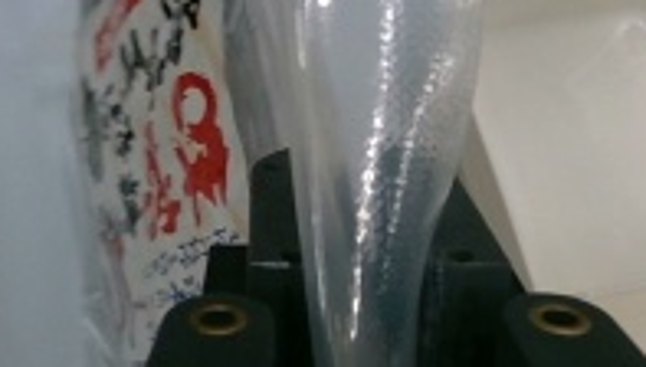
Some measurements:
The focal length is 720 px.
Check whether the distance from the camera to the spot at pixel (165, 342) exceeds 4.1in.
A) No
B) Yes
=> A
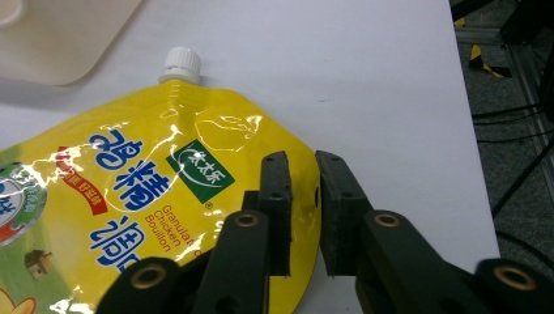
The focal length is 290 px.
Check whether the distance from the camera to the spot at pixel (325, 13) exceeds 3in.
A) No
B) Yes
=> B
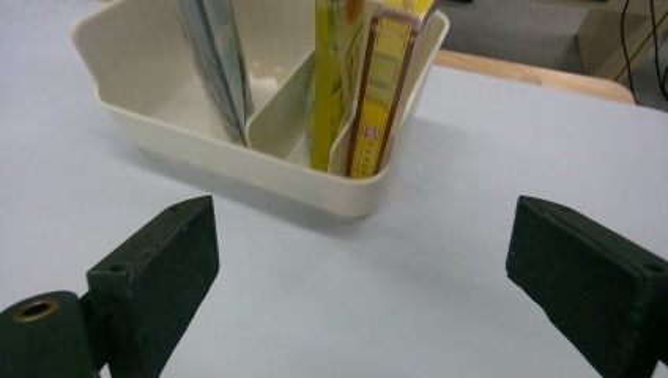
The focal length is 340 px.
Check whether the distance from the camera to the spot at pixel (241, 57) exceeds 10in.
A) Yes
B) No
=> B
